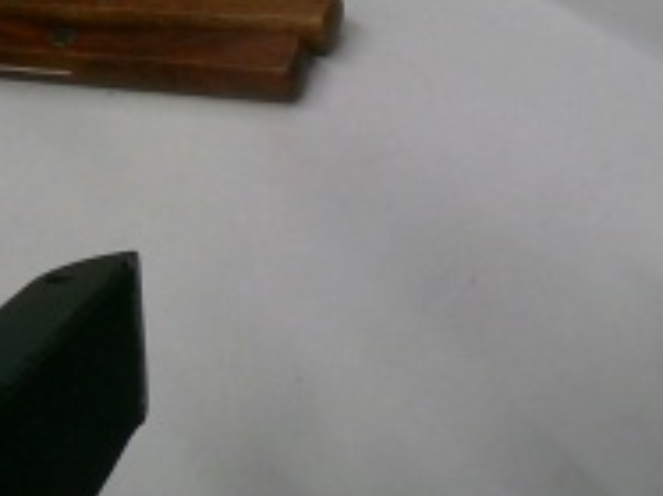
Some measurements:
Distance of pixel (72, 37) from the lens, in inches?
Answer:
approx. 7.7 inches
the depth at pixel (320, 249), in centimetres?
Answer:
approx. 15.8 centimetres
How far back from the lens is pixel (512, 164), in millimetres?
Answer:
approx. 166 millimetres
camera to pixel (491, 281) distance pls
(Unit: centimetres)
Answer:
approx. 14.9 centimetres
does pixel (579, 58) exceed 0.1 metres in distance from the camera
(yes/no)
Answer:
yes
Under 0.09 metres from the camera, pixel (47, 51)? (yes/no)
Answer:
no
